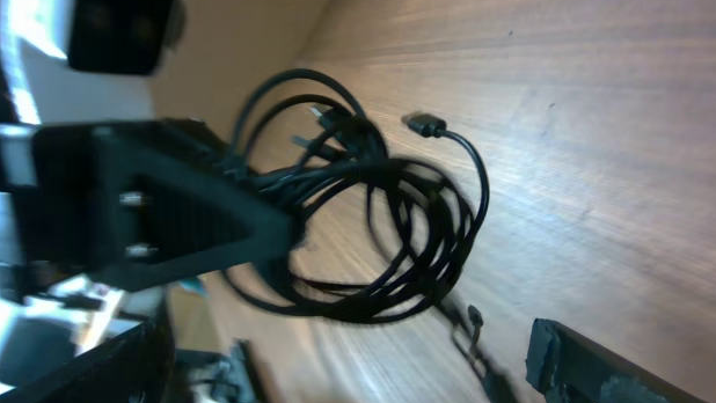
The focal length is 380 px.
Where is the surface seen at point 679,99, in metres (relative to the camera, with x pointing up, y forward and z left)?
(0.070, 0.254, -0.219)

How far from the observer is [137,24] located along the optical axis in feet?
0.473

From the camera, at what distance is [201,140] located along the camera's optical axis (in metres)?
0.153

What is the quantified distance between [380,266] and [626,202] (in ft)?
0.761

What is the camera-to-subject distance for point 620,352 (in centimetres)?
22.8

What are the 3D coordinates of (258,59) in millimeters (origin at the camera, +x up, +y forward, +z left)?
(305, 801, 212)

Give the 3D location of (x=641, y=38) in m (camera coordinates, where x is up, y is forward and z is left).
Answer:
(0.126, 0.287, -0.219)

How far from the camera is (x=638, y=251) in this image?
24.0 centimetres

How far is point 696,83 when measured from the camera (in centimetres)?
25.0

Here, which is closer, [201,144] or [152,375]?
[152,375]

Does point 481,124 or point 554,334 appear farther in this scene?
point 481,124

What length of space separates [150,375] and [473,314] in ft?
0.891

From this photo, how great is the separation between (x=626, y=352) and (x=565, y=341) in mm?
196

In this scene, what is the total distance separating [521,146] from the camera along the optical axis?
13.08 inches

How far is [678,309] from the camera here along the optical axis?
0.216 m

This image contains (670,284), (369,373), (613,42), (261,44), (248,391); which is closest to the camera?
(670,284)

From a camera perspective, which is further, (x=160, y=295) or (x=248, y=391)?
(x=160, y=295)

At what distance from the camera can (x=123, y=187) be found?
0.134m

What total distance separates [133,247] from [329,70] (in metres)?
0.612

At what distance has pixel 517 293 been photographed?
0.945 ft

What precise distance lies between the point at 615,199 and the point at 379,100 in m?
0.340

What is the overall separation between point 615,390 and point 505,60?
37.7 cm

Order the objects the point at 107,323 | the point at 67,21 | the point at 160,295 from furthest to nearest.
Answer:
1. the point at 160,295
2. the point at 107,323
3. the point at 67,21
